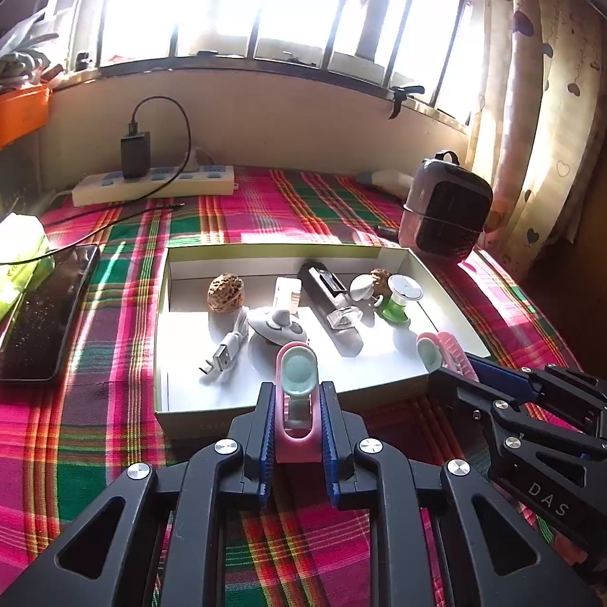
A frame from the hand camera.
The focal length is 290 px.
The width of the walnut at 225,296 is 2.7 cm.
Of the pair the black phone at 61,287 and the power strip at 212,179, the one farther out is the power strip.
